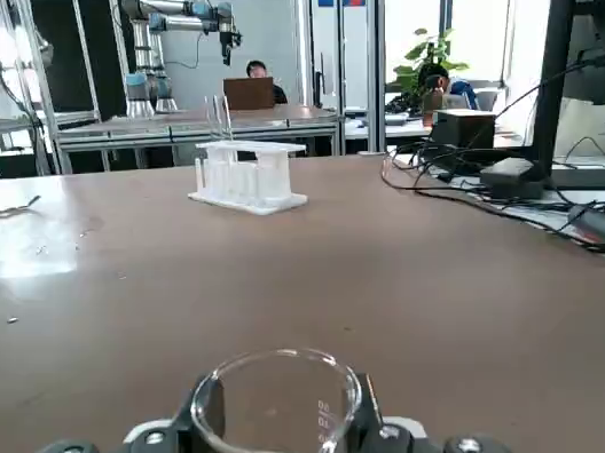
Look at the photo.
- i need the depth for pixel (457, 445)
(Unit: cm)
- 11.5 cm or so.
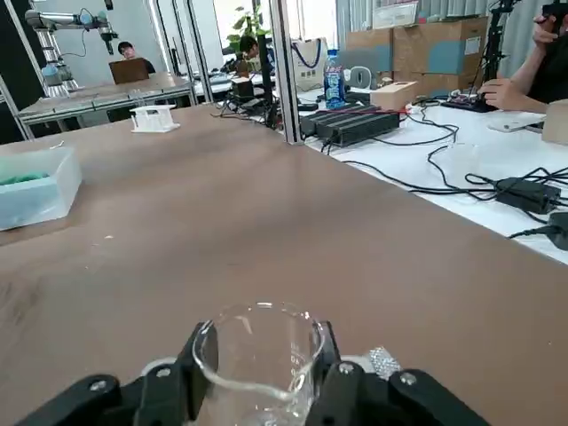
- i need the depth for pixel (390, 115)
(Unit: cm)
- 106.0 cm or so.
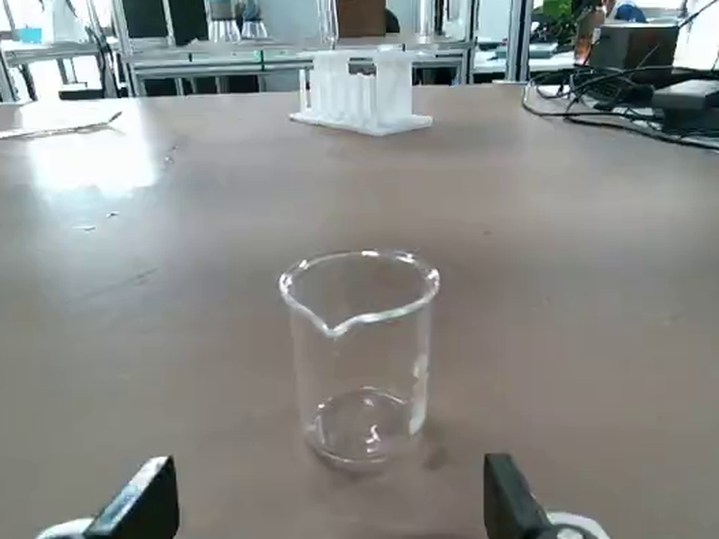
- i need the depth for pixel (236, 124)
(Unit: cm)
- 81.6 cm or so.
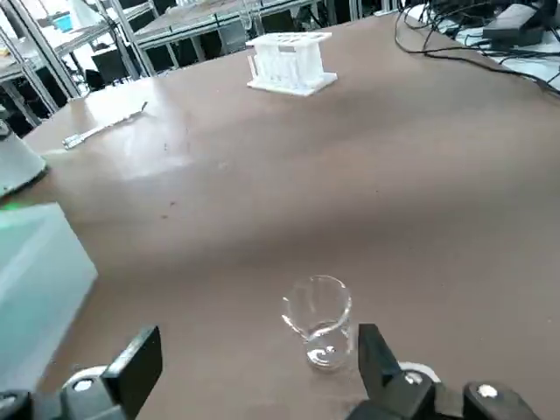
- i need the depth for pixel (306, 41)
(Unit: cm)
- 69.1 cm or so.
